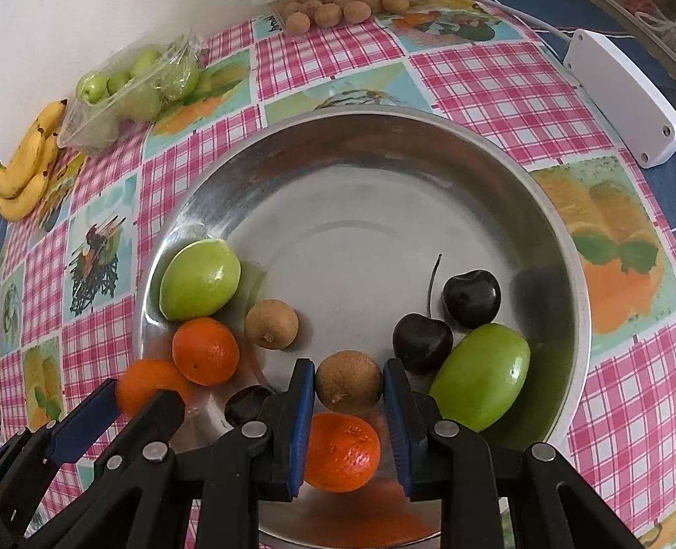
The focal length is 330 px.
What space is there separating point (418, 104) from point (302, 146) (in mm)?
90

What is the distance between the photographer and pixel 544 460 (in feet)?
0.19

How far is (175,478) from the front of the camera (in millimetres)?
62

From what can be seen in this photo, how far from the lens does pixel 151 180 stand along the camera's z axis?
0.24m

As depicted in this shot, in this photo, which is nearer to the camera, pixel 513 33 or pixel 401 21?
pixel 513 33

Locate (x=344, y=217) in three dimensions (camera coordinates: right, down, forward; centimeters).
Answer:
(0.4, -3.4, 18.8)

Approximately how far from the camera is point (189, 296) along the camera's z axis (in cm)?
16.2

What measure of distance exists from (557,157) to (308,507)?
25.6 centimetres

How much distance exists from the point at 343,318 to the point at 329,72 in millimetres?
196

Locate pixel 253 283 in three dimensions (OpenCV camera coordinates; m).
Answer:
(-0.051, 0.005, 0.190)

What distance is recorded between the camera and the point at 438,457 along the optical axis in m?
0.07

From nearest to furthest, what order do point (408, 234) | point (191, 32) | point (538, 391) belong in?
point (538, 391) → point (408, 234) → point (191, 32)

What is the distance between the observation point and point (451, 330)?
0.15m

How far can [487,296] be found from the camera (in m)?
0.14

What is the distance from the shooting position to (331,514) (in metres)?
0.13

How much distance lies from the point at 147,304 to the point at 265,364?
3.15 inches

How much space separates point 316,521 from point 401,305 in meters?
0.12

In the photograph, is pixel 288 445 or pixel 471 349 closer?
pixel 288 445

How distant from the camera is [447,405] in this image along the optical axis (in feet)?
0.40

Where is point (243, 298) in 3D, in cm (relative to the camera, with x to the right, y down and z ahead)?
(-5.7, 1.4, 18.9)

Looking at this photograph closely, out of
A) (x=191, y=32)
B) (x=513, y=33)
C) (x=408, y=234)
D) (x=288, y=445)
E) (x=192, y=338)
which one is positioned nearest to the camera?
(x=288, y=445)

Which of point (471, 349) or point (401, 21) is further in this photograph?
point (401, 21)

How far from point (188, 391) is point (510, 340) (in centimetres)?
15.8
